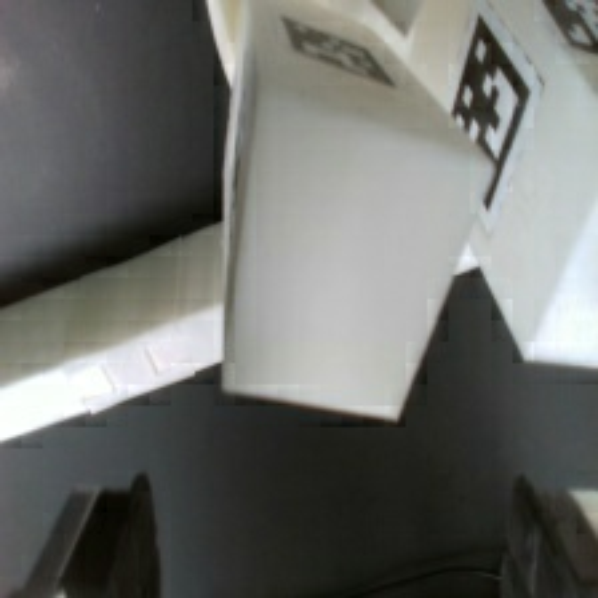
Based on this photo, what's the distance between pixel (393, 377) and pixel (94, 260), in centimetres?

approx. 16.7 centimetres

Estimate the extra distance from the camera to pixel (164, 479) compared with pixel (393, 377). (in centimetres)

approx. 20.2 centimetres

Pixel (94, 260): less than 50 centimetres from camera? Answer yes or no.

yes

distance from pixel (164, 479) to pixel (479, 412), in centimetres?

approx. 21.2 centimetres

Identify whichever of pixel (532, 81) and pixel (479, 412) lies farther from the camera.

pixel (479, 412)

